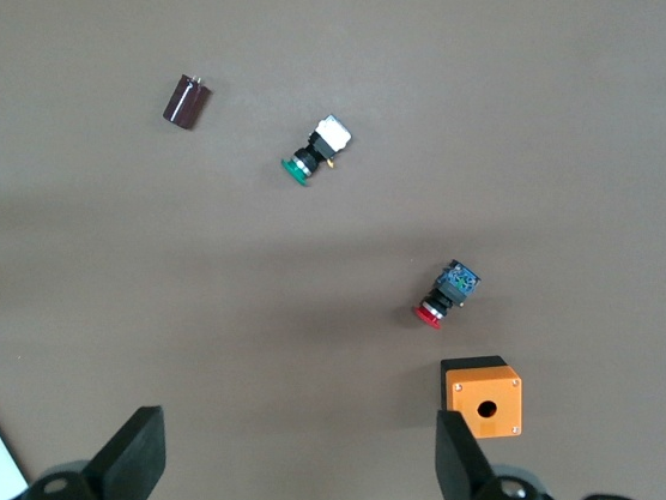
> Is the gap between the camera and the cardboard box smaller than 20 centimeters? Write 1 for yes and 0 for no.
Not in frame
> From the camera, how far is the orange box in cm?
51.3 centimeters
